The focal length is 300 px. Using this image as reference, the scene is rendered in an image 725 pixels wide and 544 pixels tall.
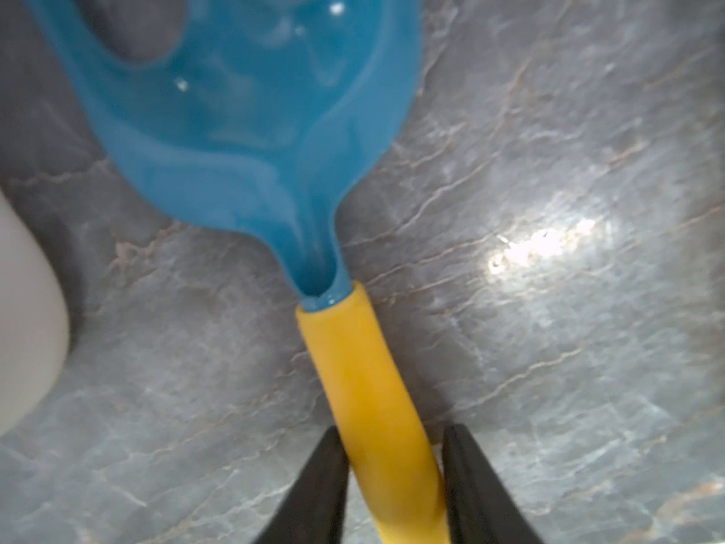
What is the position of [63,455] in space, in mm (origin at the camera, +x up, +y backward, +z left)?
(-62, -122, 107)

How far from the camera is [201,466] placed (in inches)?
4.62

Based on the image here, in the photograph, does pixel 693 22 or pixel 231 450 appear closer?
pixel 693 22

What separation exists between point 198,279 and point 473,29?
0.087 meters

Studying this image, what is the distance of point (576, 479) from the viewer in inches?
3.98

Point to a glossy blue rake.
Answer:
(243, 118)

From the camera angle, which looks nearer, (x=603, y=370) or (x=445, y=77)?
(x=445, y=77)

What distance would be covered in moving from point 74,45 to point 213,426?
0.334 feet

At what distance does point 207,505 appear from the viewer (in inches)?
4.94

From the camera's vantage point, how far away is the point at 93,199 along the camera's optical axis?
8.3 centimetres

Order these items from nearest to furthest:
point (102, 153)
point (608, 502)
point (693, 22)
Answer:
point (693, 22)
point (102, 153)
point (608, 502)

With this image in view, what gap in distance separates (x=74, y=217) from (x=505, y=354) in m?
0.121

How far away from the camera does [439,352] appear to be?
8.8cm

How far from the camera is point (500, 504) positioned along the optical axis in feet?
0.193

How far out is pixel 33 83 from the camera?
0.075 m

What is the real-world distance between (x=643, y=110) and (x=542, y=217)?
28 mm

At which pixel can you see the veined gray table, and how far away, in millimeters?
(564, 330), 81 millimeters

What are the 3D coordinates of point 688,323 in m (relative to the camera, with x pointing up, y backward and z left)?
(-0.013, -0.076, -0.090)

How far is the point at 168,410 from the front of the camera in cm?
10.8
